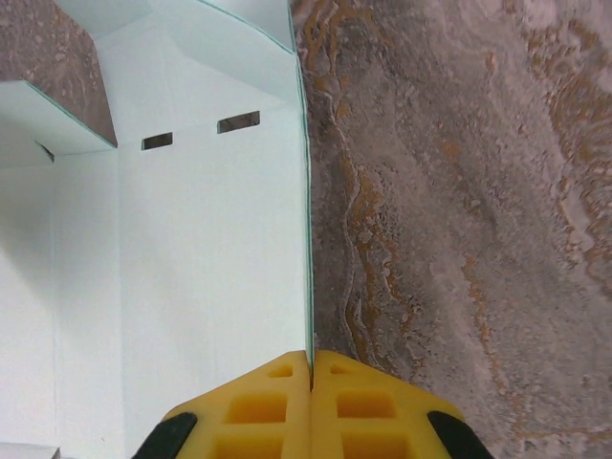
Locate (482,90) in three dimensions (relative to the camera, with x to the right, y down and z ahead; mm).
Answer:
(72, -57, 152)

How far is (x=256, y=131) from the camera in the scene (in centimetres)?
16.1

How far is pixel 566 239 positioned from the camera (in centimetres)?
14.6

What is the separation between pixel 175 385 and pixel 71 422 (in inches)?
2.39

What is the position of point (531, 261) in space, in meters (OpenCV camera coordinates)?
(0.089, 0.013, 0.148)

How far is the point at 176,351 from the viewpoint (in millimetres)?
168

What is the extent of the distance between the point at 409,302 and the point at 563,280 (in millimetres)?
60

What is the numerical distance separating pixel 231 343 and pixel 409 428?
0.115 m

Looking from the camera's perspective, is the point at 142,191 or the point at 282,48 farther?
the point at 142,191

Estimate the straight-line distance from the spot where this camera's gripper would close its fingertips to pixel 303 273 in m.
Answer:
0.064

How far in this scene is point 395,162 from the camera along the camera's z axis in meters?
0.157

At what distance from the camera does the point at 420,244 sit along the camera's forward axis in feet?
0.510

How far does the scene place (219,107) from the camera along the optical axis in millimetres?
166

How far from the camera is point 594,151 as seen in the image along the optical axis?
0.474 feet

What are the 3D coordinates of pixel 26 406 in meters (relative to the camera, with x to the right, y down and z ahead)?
(-0.140, 0.088, 0.184)

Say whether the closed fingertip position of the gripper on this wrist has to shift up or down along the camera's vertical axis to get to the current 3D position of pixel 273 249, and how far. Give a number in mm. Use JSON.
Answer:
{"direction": "up", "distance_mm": 27}

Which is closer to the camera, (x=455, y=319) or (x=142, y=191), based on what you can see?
(x=455, y=319)

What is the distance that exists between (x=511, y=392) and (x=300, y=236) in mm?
105

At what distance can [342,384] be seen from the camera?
0.240ft

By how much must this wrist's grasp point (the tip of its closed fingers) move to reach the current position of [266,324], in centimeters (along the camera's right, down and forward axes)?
(-1.8, 0.5, 6.4)

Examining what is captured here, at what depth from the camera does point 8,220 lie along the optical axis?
0.621 ft

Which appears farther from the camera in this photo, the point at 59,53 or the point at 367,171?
the point at 59,53

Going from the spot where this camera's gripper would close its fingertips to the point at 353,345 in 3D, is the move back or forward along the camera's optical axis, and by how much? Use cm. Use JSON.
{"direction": "forward", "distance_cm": 6.6}

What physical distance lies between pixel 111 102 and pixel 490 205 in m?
0.180

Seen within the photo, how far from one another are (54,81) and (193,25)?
0.269 ft
